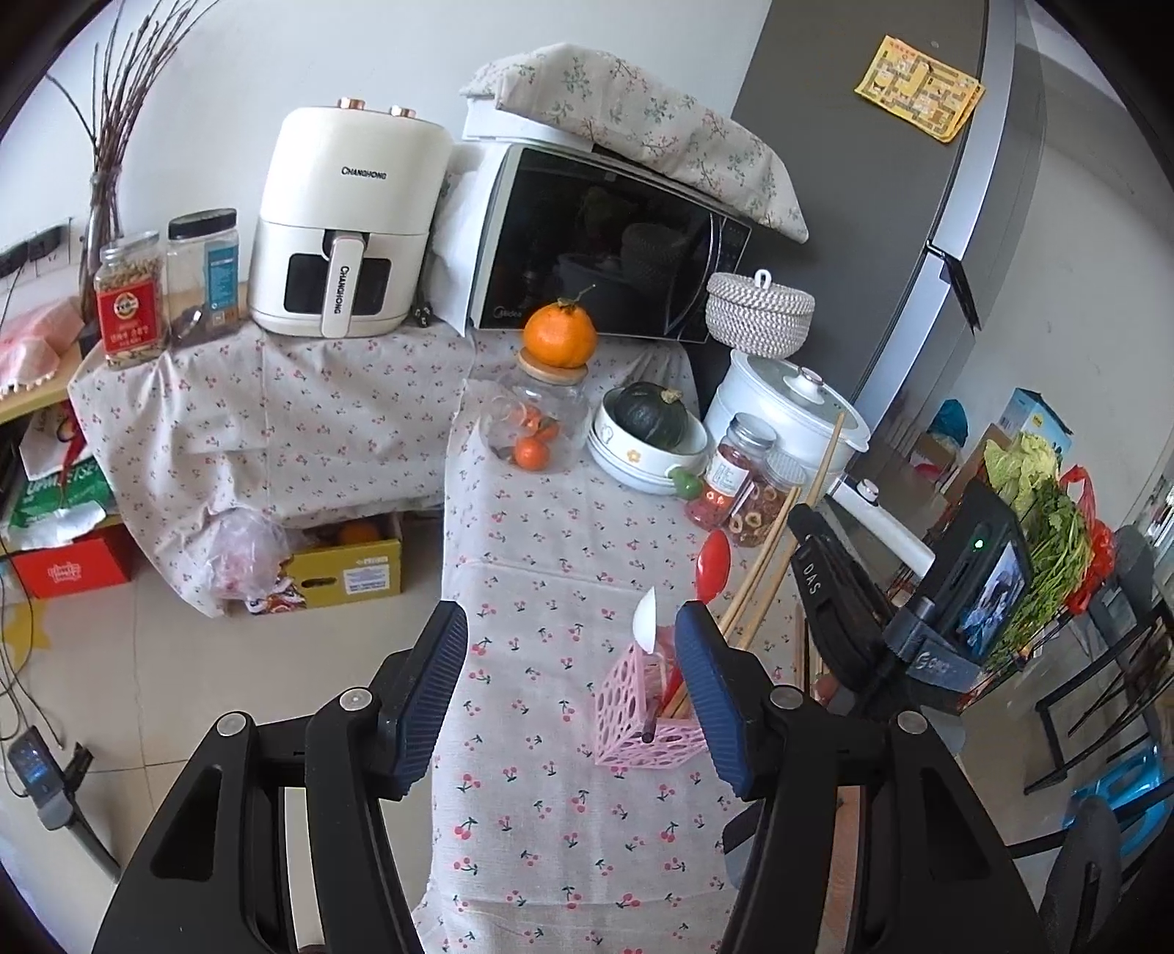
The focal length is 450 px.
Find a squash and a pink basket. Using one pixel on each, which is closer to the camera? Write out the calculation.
Squash: pixel (646, 409), depth ≈ 55.4 cm
Pink basket: pixel (621, 710), depth ≈ 27.9 cm
Depths: 27.9 < 55.4
Answer: pink basket
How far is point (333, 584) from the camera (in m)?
0.621
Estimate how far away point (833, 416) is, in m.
0.545
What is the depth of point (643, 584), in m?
0.465
